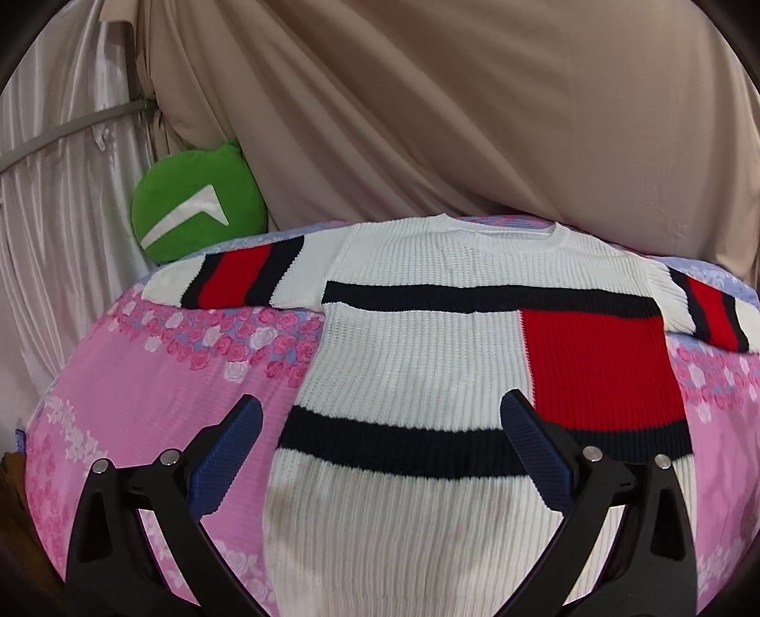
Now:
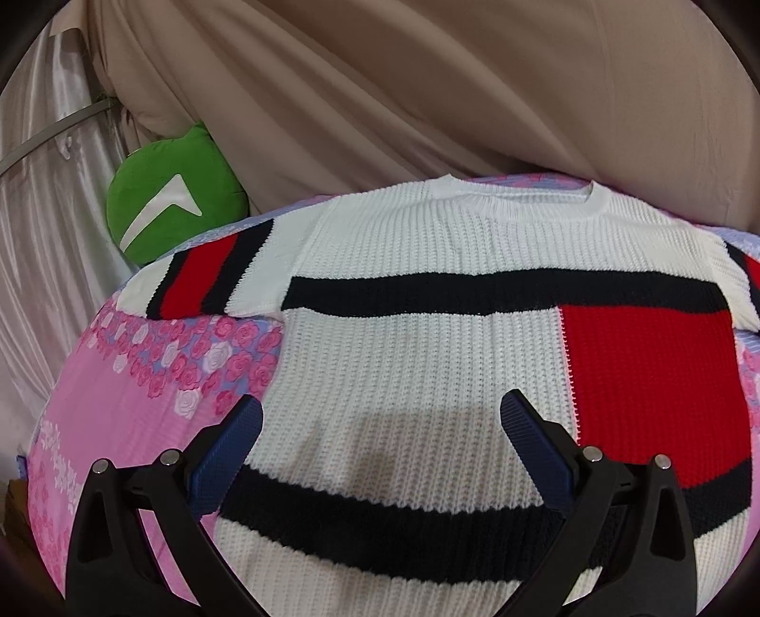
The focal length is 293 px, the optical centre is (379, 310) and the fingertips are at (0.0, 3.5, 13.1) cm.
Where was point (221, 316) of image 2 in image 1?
[263, 307]
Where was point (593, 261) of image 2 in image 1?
[548, 281]
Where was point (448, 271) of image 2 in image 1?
[442, 284]
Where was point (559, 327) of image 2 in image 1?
[520, 324]
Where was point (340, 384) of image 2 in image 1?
[370, 354]
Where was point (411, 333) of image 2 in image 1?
[418, 323]
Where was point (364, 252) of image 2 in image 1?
[382, 267]
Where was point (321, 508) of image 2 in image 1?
[360, 437]
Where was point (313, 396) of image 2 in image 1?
[351, 361]
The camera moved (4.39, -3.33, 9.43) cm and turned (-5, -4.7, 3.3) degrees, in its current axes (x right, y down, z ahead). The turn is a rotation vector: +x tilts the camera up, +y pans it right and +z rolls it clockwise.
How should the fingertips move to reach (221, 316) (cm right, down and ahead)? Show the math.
Same point in image 1: (263, 307)
Lens distortion: too large to triangulate
Depth by eye: about 27.3 cm
Right of the camera: about -16.5 cm
Down from the camera: about 0.6 cm
From the fingertips = (right, down, depth) - fingertips = (-16.5, 0.6, 27.3) - (0.0, 3.5, 13.1) = (-16.5, -2.9, 14.2) cm
Between the fingers? no
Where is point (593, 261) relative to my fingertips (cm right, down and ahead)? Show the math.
Same point in image 1: (548, 281)
Lens distortion: too large to triangulate
Depth by eye: about 21.3 cm
Right of the camera: about 19.7 cm
Down from the camera: about -4.5 cm
From the fingertips = (right, down, depth) - fingertips = (19.7, -4.5, 21.3) - (0.0, 3.5, 13.1) = (19.7, -8.0, 8.2) cm
Between the fingers? no
